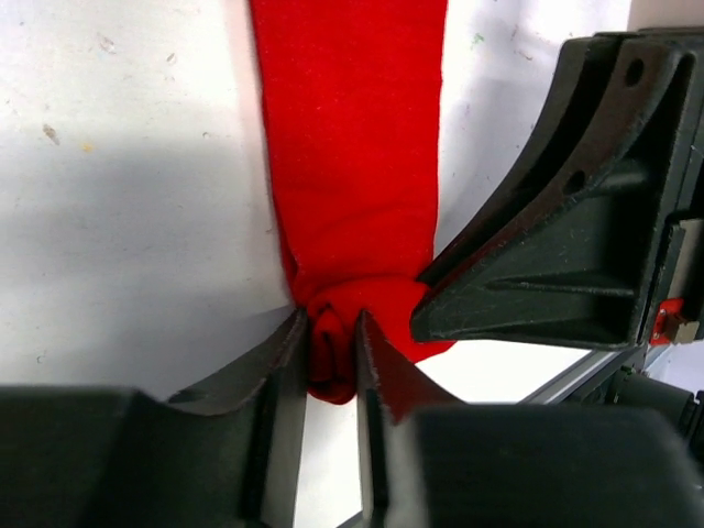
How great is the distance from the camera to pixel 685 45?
0.110 m

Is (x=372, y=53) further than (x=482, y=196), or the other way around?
(x=482, y=196)

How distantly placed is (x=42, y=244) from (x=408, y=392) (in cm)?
8.9

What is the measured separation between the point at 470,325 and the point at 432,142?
0.075 metres

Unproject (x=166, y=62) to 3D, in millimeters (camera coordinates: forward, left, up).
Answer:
(108, 47, 52)

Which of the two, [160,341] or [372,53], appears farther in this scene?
[372,53]

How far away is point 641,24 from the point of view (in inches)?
5.81

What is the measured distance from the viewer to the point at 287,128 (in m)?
0.132

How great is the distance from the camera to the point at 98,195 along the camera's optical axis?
10.4cm

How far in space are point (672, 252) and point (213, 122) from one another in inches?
5.72

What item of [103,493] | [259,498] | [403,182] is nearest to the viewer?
[103,493]

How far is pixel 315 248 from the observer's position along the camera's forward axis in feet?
0.476

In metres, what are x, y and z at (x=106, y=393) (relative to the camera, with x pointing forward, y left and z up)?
(0.034, 0.019, -0.010)

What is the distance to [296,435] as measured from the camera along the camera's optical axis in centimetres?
10.7

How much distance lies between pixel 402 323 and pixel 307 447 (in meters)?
0.063

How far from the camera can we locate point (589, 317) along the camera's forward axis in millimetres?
155

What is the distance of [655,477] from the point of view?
3.0cm
